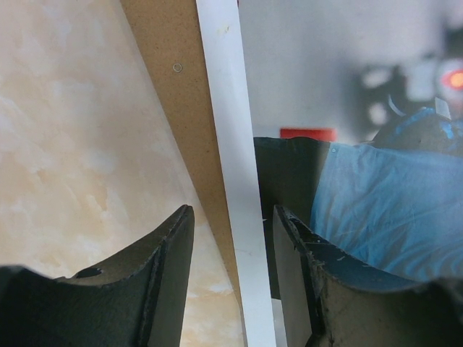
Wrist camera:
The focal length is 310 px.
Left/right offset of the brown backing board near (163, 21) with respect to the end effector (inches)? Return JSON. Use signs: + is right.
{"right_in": -1.2}
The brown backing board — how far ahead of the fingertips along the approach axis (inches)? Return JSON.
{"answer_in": 2.1}
